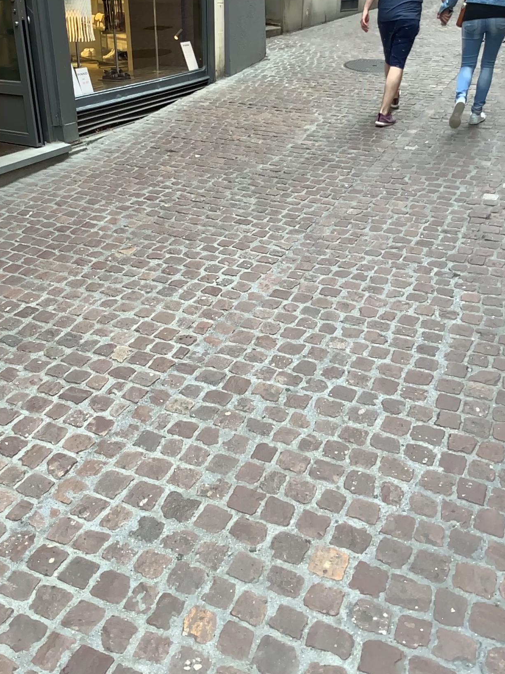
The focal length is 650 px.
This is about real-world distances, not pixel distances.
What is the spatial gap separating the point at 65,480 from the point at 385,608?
1084 mm

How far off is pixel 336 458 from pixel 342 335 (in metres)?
0.78

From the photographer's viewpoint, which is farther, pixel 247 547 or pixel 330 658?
pixel 247 547

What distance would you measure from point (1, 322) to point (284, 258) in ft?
4.88

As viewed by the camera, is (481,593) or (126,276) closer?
(481,593)

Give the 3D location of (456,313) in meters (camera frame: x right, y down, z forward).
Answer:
(0.93, -0.11, 3.01)

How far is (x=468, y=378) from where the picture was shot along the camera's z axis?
2.58 meters

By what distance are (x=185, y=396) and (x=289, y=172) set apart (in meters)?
2.66

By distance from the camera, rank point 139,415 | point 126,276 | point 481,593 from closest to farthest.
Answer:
point 481,593, point 139,415, point 126,276

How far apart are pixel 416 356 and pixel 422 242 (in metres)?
1.17

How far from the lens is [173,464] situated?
2.23m

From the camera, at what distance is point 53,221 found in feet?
13.2

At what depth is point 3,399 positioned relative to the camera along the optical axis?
254 centimetres

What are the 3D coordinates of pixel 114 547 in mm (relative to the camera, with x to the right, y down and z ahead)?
(-403, 614, 1931)

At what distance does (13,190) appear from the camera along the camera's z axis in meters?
4.47

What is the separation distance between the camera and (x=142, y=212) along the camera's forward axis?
4123mm

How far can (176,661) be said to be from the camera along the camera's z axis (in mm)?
1628

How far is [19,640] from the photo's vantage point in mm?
1691

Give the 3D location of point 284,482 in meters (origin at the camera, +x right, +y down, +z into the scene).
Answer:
(0.10, 0.47, 2.14)

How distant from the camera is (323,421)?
2.40m

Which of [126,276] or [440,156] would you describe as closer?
[126,276]

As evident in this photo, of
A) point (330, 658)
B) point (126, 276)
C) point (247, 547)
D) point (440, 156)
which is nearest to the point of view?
point (330, 658)

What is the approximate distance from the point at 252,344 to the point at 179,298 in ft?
1.82
